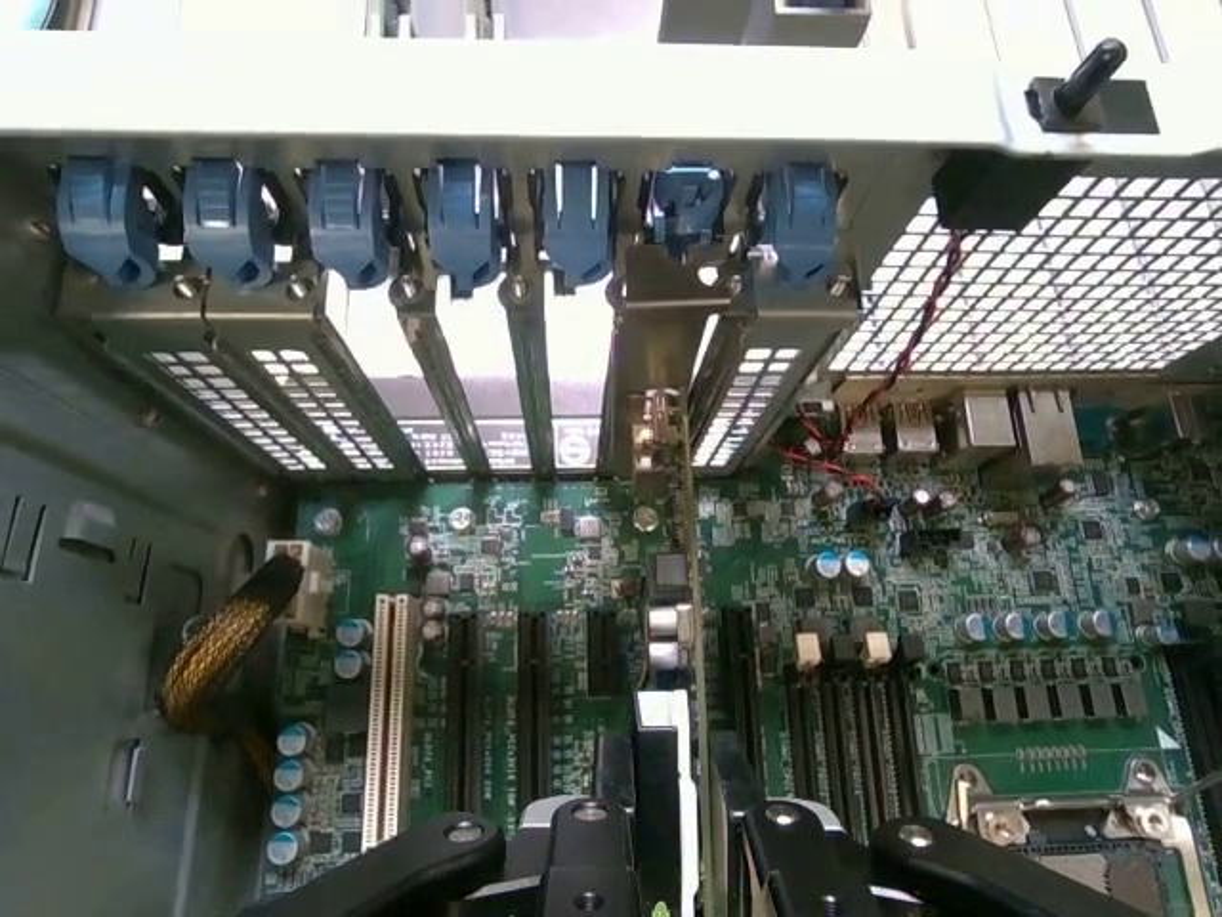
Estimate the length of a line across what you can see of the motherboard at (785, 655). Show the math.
Physical span ≈ 28.5 cm
Edges: (283, 644), (1199, 665)
Span in the image = sqrt((1199 - 283)^2 + (665 - 644)^2) = 916 px
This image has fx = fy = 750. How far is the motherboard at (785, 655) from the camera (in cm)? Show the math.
Depth = focal length * physical span / span in the image = 750 * 28.5 / 916 = 23.3 cm
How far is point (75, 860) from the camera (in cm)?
14.3
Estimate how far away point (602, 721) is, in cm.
22.3
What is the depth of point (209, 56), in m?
0.102
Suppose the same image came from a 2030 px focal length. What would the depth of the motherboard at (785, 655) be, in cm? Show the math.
Depth = focal length * physical span / span in the image = 2030 * 28.5 / 916 = 63.2 cm
